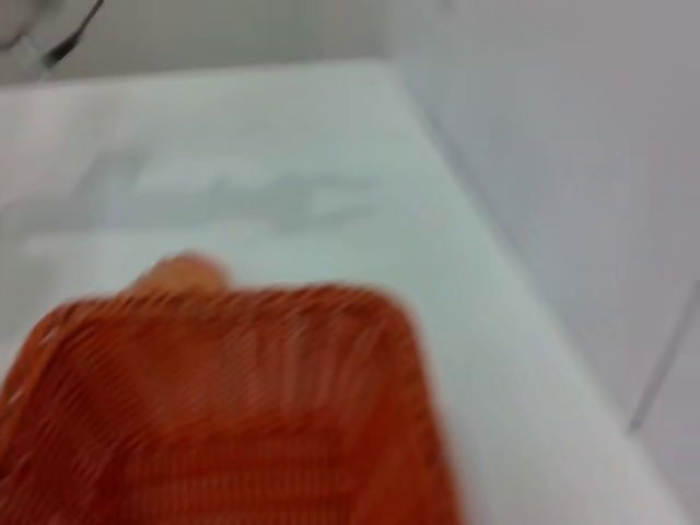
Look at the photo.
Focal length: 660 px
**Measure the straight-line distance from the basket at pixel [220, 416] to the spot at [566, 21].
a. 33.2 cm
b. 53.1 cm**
a. 33.2 cm

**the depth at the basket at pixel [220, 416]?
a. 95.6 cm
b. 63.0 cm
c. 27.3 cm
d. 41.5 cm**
d. 41.5 cm

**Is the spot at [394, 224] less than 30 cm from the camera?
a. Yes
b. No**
b. No

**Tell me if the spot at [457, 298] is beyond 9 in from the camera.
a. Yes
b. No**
a. Yes

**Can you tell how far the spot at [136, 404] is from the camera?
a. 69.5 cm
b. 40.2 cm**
b. 40.2 cm

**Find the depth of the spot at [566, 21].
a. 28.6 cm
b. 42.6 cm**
b. 42.6 cm

